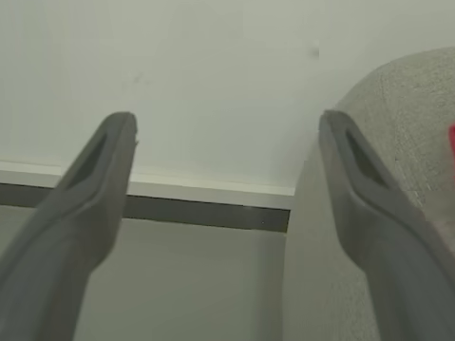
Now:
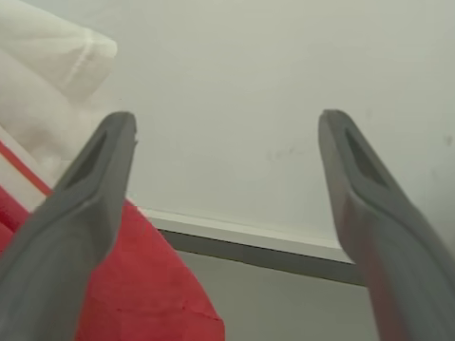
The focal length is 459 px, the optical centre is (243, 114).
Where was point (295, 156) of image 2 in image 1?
[137, 73]
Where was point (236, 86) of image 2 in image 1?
out of view
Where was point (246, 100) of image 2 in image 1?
[69, 1]
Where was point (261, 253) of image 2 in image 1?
hidden
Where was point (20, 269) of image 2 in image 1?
on the gripper
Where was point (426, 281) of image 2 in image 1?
on the gripper
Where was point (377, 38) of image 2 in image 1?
out of view
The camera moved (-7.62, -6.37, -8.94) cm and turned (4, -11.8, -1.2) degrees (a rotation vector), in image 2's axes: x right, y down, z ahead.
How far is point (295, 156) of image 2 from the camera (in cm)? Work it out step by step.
In image 1: (137, 73)
Lens distortion: small
With the camera's turn undone = (137, 73) rotated by (-4, 11.8, 1.2) degrees = (234, 105)
Shift in x = 234 − 295 = -61 px
Pixels from centre = 234 − 243 = -9 px
Depth = (focal length × move right − pixels from centre × move ahead) ÷ shift = (459 × (-7.62) − (-9) × (-8.94)) ÷ (-61) = (-3497.58 − 80.46) ÷ (-61) = -3578.04 ÷ (-61) = 58.7 cm
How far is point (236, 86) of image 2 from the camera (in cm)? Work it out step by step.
In image 1: out of view, so can't triangulate
Depth ≈ 56.6 cm
